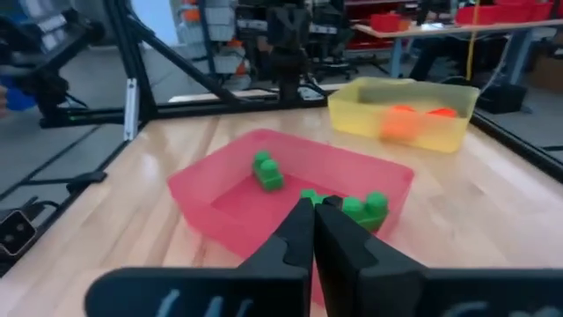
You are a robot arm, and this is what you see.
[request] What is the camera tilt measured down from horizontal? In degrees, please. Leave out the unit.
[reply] 31
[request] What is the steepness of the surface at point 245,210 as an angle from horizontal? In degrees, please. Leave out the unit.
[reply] 0
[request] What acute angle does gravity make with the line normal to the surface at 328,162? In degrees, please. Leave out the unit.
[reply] 84
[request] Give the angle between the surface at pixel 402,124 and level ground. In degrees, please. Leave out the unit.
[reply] 86
